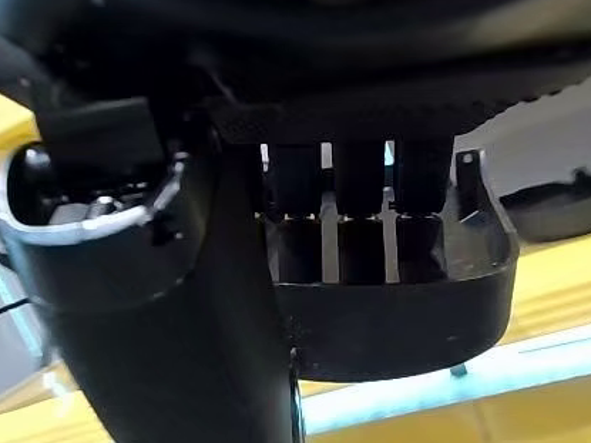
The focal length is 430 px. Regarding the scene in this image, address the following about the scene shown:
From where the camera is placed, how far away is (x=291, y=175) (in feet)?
0.457

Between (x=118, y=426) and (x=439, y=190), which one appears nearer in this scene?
(x=118, y=426)

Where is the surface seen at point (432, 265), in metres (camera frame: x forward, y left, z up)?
(0.124, -0.040, -0.013)

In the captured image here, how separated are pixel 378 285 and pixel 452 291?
19 millimetres

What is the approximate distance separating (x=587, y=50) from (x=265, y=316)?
63 millimetres

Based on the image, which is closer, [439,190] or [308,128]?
[308,128]

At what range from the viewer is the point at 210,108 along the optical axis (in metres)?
0.066

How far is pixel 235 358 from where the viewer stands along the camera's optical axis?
0.074m

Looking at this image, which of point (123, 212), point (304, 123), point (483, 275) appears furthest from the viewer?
point (483, 275)

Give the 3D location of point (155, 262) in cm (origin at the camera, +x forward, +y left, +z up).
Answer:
(6.0, 1.9, -0.6)

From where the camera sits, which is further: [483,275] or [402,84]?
[483,275]

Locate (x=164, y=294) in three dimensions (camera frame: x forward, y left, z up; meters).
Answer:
(0.062, 0.019, -0.011)

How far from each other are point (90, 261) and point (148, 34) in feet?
0.097

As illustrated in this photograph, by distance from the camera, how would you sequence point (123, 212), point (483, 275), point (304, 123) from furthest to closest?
point (483, 275) > point (304, 123) > point (123, 212)

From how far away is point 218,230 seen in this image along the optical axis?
6.7 cm

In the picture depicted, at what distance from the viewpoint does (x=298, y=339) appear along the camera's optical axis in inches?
4.44

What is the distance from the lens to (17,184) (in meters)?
0.064

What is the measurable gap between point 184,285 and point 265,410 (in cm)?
3.5

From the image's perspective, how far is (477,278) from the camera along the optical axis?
0.109m

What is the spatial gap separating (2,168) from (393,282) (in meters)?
0.085

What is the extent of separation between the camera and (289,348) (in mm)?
95

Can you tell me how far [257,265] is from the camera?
0.077m

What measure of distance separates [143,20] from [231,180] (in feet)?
0.087
